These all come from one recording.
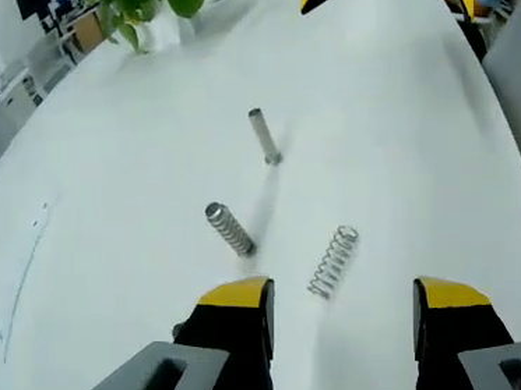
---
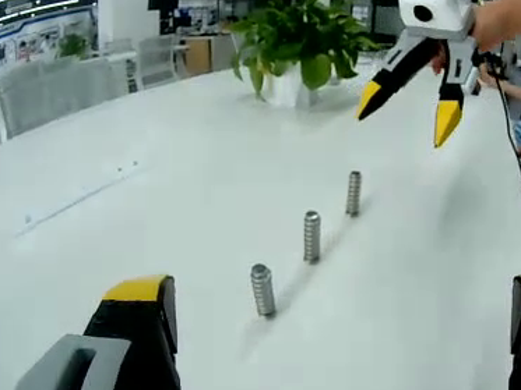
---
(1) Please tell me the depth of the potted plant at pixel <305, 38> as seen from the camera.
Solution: about 0.602 metres
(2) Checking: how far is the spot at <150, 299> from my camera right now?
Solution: about 0.092 metres
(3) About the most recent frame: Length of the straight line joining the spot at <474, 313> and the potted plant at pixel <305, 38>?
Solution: about 0.629 metres
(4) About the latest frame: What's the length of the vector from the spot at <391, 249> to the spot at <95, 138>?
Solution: about 0.674 metres
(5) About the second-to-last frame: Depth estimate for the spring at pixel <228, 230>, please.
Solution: about 0.201 metres
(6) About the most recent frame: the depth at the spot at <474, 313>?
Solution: about 0.204 metres
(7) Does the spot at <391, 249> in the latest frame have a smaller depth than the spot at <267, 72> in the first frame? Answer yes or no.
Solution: yes
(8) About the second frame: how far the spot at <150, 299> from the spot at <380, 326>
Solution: about 0.202 metres
